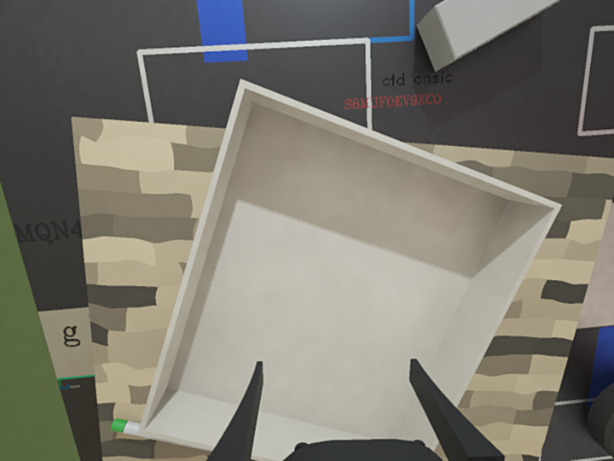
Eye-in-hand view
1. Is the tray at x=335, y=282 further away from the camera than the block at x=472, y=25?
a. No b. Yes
b
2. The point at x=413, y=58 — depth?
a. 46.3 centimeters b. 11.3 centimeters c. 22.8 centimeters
c
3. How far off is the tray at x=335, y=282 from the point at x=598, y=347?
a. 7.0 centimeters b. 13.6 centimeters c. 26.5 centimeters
c
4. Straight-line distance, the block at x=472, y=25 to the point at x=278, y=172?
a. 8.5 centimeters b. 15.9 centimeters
b
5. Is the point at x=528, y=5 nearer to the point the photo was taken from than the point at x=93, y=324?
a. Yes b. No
a
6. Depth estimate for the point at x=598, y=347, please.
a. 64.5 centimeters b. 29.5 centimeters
b
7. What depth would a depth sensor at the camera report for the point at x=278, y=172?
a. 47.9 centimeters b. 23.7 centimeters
b
